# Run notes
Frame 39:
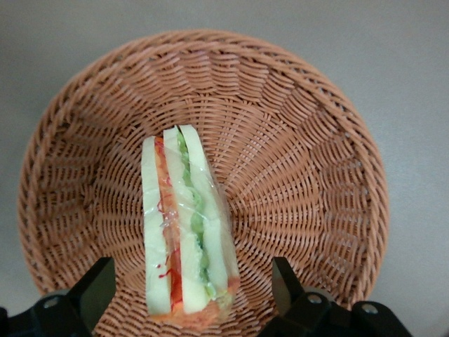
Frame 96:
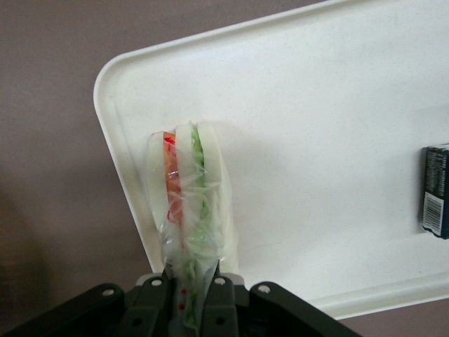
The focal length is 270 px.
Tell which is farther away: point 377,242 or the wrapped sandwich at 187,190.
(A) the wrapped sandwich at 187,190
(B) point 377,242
(B) point 377,242
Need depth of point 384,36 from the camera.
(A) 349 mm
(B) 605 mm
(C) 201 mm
(C) 201 mm
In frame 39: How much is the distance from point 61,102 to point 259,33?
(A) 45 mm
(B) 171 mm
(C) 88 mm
(B) 171 mm
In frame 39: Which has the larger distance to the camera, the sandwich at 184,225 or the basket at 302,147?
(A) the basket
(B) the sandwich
(A) the basket
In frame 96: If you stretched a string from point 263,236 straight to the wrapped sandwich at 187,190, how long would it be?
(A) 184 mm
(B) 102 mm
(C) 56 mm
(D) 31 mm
(B) 102 mm
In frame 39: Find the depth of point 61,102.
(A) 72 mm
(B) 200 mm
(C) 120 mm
(B) 200 mm
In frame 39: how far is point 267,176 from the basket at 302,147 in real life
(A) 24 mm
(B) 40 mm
(B) 40 mm
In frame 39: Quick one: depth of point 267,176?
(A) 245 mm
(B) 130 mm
(A) 245 mm
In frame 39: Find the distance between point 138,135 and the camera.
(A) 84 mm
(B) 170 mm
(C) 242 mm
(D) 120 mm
(C) 242 mm
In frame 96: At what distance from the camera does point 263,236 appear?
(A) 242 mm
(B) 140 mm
(A) 242 mm
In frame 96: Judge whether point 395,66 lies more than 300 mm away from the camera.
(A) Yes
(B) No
(B) No
